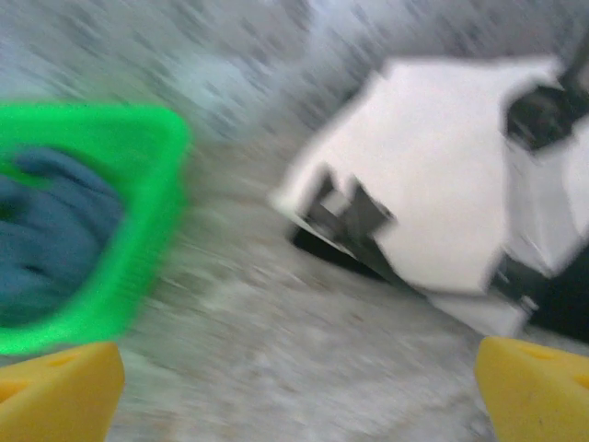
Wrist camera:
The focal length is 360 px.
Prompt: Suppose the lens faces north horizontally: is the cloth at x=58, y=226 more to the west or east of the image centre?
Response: west

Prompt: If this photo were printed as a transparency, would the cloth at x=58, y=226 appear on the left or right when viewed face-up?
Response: left

